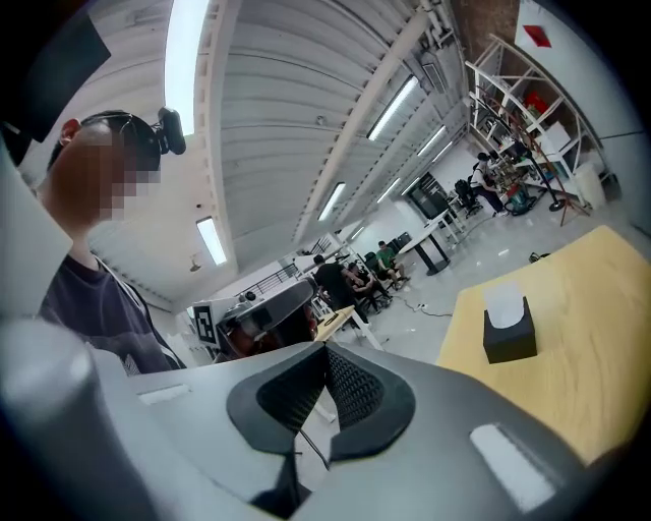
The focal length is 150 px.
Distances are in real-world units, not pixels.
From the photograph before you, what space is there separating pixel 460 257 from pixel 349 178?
9.955 feet

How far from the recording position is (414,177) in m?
4.424

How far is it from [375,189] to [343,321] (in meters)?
4.471

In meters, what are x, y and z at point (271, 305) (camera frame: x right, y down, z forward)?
(-0.064, 0.048, 0.167)

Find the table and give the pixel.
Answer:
(596, 356)

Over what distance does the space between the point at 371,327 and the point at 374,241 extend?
2840 millimetres

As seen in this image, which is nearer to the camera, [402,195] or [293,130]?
[293,130]

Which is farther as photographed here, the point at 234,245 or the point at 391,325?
the point at 234,245

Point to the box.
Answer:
(509,333)

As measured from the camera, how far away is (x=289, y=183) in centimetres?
247.0

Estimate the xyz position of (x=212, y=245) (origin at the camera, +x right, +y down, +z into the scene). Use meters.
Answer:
(-1.660, -0.257, 1.922)

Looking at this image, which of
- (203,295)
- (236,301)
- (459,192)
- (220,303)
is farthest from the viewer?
(459,192)

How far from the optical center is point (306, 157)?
7.110 feet

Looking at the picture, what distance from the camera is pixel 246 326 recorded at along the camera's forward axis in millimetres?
172

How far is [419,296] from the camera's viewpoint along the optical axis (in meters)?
2.407

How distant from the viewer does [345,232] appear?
481.1cm

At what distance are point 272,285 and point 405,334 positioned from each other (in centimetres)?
417.0

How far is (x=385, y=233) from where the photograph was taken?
4.579m

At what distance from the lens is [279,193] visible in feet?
8.331
